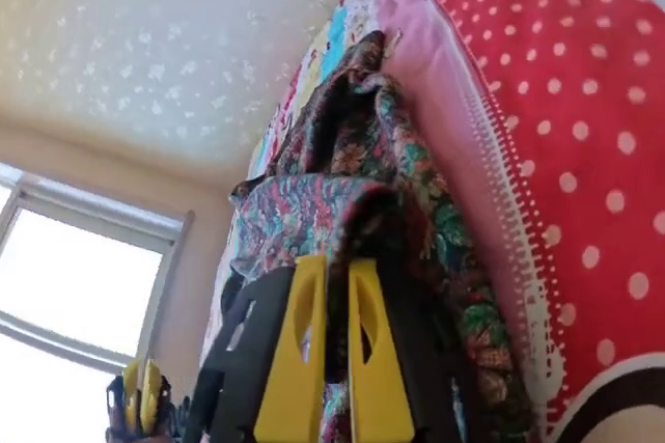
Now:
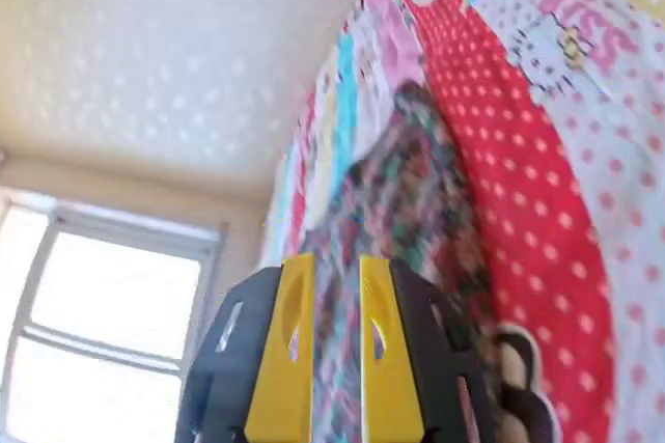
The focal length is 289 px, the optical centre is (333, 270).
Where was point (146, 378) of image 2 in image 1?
[94, 373]
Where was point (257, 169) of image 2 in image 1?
[230, 154]
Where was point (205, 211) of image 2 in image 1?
[173, 196]
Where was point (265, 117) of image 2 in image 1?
[244, 98]
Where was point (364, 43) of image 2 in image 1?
[359, 9]
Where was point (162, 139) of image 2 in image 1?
[134, 114]
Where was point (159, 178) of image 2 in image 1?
[128, 157]
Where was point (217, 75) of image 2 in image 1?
[198, 46]
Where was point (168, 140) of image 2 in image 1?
[140, 115]
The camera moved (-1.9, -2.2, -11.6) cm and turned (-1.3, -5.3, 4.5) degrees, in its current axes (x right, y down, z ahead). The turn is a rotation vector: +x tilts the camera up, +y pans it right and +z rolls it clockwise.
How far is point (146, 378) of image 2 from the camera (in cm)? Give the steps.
Same point in image 1: (94, 373)
Lens distortion: too large to triangulate
Depth ≈ 138.3 cm
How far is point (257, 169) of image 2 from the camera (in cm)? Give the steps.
Same point in image 1: (230, 154)
Lens distortion: too large to triangulate
Depth ≈ 148.7 cm
